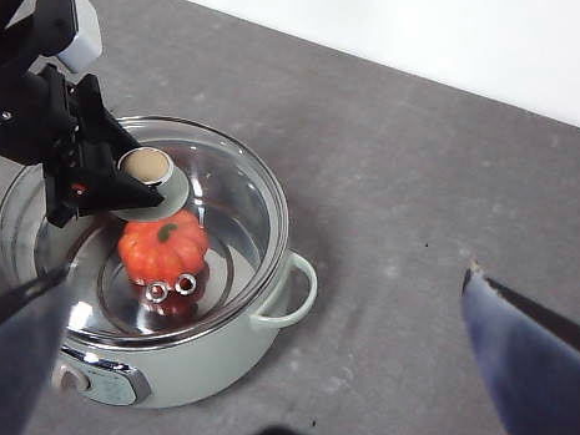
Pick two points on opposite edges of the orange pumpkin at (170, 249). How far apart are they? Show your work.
Physical span: about 8.0 cm
Edge pixels: (122, 261), (207, 241)
Span in pixels = sqrt((207 - 122)^2 + (261 - 241)^2) = 87 px
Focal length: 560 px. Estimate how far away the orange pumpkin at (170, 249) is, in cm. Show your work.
Depth = focal length * physical span / span in pixels = 560 * 8.0 / 87 = 51.5 cm
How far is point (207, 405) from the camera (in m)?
0.520
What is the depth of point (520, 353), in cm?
10.6
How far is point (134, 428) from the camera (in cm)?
50.6
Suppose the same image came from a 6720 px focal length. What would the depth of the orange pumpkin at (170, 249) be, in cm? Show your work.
Depth = focal length * physical span / span in pixels = 6720 * 8.0 / 87 = 617.9 cm
